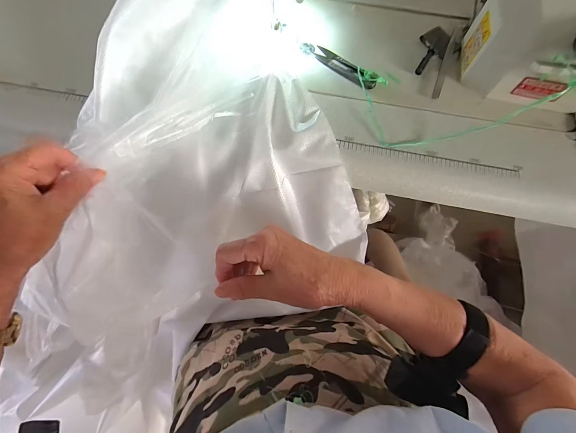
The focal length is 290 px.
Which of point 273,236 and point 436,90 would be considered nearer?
point 273,236

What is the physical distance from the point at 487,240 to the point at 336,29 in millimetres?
836

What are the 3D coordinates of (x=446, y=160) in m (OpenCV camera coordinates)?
(0.186, -0.066, 0.344)

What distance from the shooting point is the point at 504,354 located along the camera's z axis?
250 millimetres

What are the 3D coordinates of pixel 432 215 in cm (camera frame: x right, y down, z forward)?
(43.8, -0.3, 88.9)

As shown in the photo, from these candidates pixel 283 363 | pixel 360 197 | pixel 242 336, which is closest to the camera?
pixel 283 363

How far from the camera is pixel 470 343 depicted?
25.8 centimetres

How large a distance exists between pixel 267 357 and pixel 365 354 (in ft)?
0.370

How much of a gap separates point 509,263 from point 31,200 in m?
1.032

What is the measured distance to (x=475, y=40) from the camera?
36.3cm

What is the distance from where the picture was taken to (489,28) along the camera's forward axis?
0.333m

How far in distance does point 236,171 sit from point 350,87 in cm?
18.2

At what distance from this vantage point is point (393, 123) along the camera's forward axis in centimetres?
35.9

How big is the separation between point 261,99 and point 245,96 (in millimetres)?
19

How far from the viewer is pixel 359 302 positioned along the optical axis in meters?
0.257

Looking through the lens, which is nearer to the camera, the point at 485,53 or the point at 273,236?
the point at 273,236

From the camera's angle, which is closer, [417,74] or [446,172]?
[446,172]

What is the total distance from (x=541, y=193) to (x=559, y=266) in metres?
0.327

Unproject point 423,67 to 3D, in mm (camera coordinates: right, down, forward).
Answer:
(177, -194, 382)

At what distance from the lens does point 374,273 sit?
10.56 inches

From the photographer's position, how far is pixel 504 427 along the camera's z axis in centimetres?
26.8

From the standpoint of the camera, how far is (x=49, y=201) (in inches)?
8.95

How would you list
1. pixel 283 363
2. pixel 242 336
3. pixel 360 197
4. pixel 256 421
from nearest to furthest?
pixel 256 421
pixel 283 363
pixel 242 336
pixel 360 197
